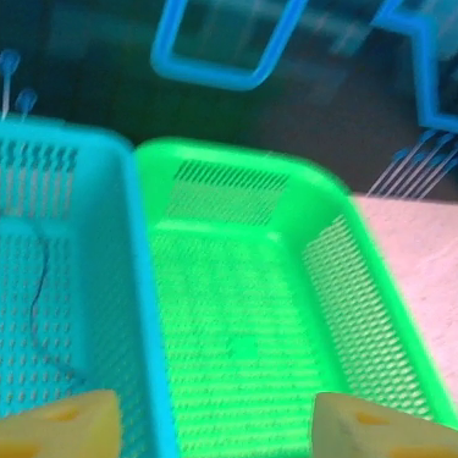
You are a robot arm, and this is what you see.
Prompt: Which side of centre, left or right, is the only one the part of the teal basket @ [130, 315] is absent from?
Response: right

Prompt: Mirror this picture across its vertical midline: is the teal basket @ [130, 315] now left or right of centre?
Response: right

